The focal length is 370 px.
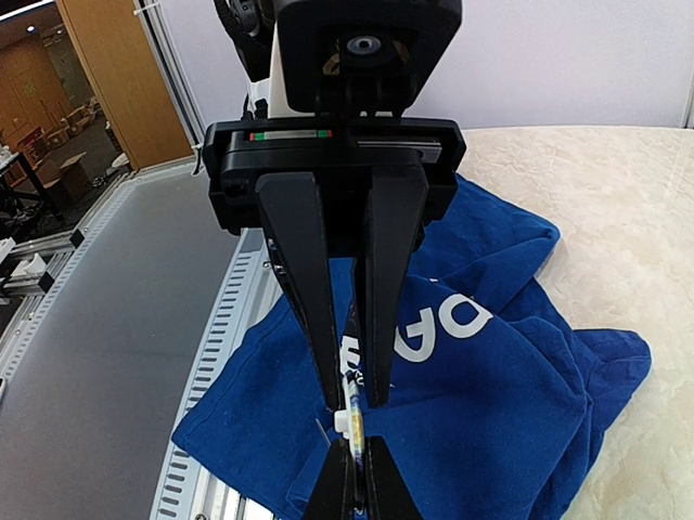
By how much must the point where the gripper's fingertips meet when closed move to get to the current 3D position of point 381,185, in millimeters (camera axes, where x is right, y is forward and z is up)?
(9, 25, 77)

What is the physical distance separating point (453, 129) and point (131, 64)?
52.42 inches

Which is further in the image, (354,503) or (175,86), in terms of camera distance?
(175,86)

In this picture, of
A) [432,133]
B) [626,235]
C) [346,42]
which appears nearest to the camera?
[346,42]

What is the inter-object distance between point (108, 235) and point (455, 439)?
62.3 cm

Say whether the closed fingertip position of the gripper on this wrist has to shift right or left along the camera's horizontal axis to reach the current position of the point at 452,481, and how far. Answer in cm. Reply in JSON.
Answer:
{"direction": "right", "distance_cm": 4.9}

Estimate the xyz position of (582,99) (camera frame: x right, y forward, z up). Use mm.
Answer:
(429, 542, 298)

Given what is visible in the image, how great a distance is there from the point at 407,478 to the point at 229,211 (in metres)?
0.152

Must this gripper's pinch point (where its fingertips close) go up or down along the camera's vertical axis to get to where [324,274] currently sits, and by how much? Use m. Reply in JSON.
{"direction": "up", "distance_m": 0.048}

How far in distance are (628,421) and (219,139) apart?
1.061 feet

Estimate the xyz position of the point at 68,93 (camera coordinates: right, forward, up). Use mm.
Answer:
(-4091, 3909, 2433)

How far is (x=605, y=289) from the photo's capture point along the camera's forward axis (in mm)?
300

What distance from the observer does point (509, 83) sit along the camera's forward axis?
54.7cm

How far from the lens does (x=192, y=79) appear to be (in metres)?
0.568

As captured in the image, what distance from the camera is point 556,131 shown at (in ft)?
1.733

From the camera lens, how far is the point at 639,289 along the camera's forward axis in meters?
0.289

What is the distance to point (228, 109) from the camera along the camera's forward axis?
0.611 m

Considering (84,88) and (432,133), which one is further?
(84,88)

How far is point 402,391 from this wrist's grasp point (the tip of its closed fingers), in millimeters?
113

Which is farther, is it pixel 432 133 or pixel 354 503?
pixel 432 133

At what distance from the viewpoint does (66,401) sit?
0.316 meters

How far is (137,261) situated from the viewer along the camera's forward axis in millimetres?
475

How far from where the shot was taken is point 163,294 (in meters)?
0.413

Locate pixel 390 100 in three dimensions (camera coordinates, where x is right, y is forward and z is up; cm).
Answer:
(1.0, 8.7, 4.1)

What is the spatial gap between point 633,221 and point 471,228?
0.213m

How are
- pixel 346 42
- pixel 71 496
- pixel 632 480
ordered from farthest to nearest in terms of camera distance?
pixel 71 496 → pixel 632 480 → pixel 346 42

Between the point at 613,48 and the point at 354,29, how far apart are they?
27.62 inches
